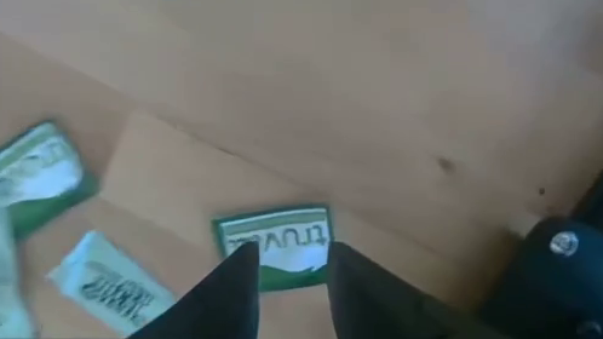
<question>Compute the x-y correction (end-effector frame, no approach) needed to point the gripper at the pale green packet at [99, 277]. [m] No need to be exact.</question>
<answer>0.08 metres left, 0.05 metres down</answer>
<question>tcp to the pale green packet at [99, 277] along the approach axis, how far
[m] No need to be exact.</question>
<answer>~0.06 metres</answer>
